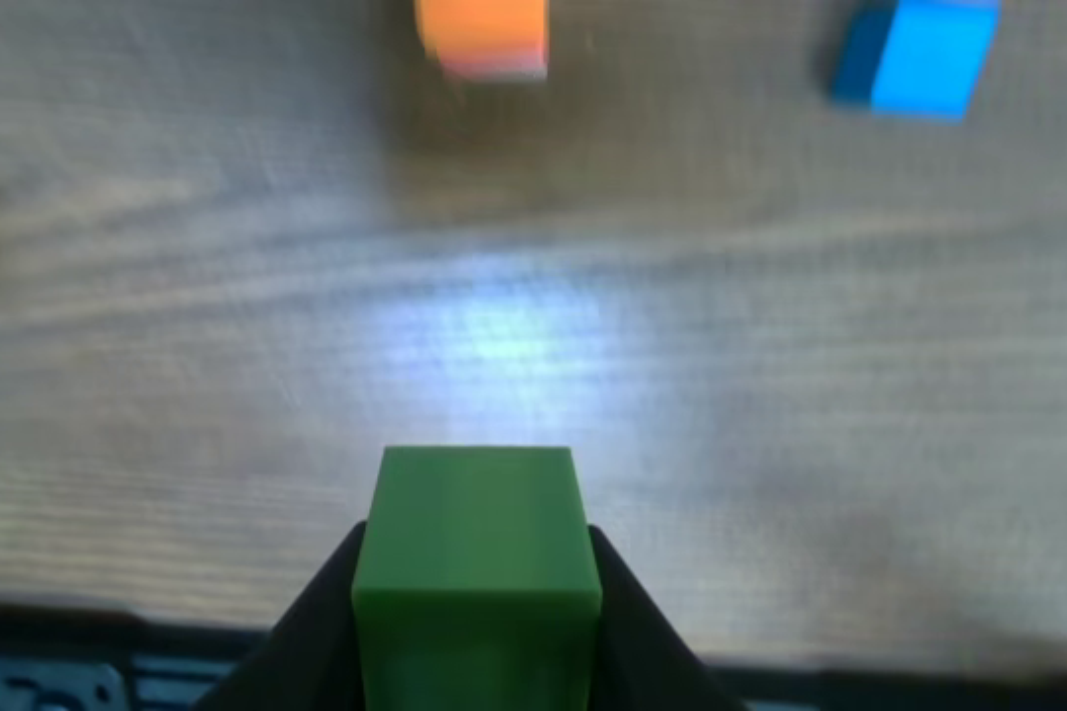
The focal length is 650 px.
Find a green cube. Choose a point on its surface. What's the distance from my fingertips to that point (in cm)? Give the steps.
Where the fingertips would meet: pixel (475, 554), depth: about 9.8 cm
Green cube: pixel (475, 579), depth: about 6.8 cm
Forward = object depth - fingertip depth = 6.8 - 9.8 = -3.0 cm
Right of the fingertips: about 0.0 cm
Down from the fingertips: about -0.6 cm
Straight-line distance = sqrt(forward^2 + right^2 + down^2) = sqrt((-3.0)^2 + 0.0^2 + (-0.6)^2) = 3.1 cm
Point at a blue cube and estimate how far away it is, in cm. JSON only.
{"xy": [913, 60], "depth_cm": 17.2}
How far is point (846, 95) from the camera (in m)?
0.19
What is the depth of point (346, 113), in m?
0.21
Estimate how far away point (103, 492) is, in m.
0.28
